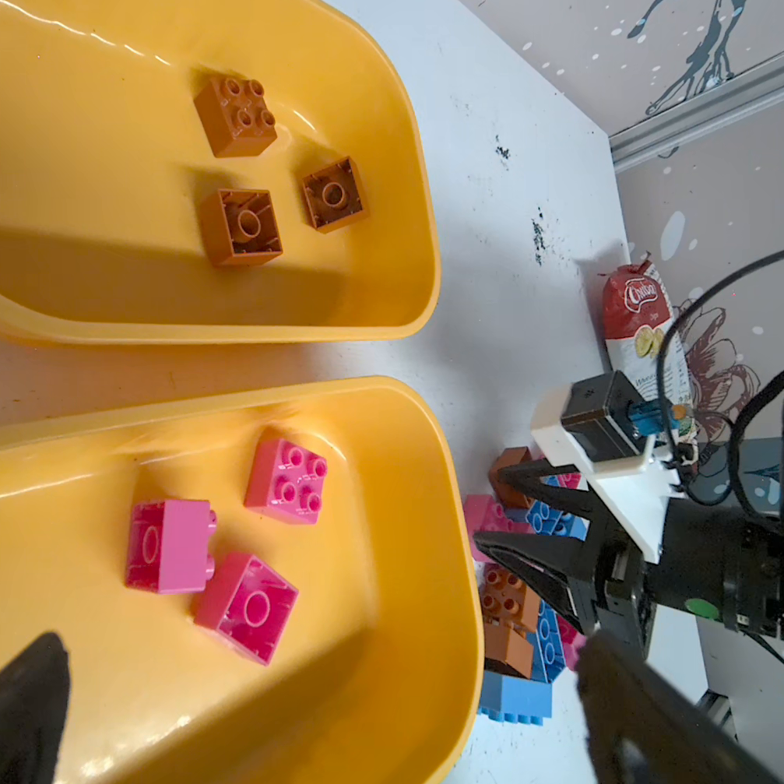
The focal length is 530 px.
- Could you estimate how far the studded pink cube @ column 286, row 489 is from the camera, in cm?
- about 25.0 centimetres
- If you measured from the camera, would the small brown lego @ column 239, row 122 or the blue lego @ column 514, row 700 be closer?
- the small brown lego
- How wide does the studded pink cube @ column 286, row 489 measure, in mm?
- about 36 millimetres
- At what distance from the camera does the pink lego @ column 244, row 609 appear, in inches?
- about 8.6 inches
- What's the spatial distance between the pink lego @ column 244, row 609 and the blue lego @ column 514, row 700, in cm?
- about 20.9 centimetres
